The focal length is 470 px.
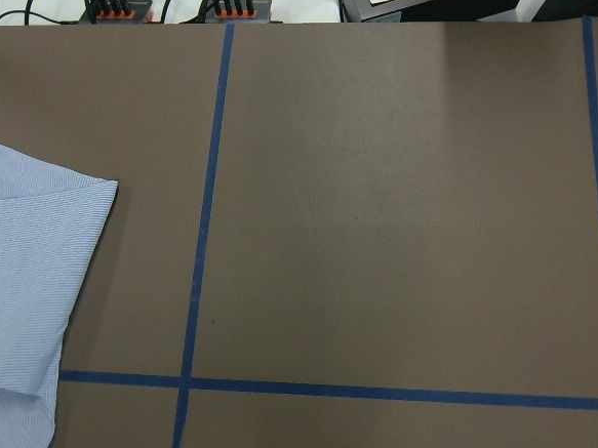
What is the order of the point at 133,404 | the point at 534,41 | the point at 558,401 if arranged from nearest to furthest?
the point at 558,401
the point at 133,404
the point at 534,41

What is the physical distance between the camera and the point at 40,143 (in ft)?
1.76

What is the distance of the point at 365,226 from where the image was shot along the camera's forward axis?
0.48m

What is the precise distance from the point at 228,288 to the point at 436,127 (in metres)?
0.27

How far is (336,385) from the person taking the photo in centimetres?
43.7

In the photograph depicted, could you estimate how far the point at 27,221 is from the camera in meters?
0.51

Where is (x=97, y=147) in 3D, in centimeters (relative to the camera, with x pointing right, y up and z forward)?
(-22.2, 8.5, 52.9)

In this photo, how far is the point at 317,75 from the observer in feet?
1.73

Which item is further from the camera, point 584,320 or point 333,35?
point 333,35

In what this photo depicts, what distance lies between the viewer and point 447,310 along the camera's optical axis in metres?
0.45

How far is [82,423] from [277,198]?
28.3 cm

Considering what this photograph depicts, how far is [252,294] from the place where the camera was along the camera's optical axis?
467 mm

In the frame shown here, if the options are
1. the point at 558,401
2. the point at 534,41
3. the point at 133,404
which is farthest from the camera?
the point at 534,41

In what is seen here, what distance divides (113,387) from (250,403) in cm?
13.3

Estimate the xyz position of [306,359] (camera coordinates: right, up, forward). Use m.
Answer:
(0.007, -0.127, 0.446)

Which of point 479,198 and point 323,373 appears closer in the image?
point 323,373

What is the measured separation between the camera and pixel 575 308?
436 mm

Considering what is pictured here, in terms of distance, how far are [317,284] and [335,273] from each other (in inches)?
0.84

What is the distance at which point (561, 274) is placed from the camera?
1.463ft

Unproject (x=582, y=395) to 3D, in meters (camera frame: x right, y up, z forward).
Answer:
(0.251, -0.152, 0.416)

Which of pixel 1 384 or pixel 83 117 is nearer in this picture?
pixel 1 384

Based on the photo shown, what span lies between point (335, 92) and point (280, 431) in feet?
1.14

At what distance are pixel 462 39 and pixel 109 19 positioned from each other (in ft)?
1.54
